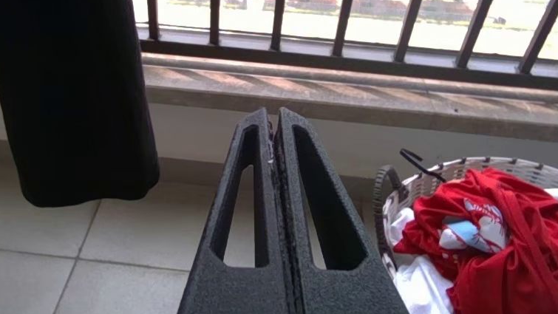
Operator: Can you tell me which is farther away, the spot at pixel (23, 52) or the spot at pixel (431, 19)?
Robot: spot at pixel (431, 19)
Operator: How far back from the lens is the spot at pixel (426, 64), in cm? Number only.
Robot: 100.0
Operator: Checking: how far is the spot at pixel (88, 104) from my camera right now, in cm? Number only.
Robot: 36.3
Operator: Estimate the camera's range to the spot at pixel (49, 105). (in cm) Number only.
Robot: 36.0
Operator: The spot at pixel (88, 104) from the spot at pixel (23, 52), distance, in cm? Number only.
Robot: 6.0
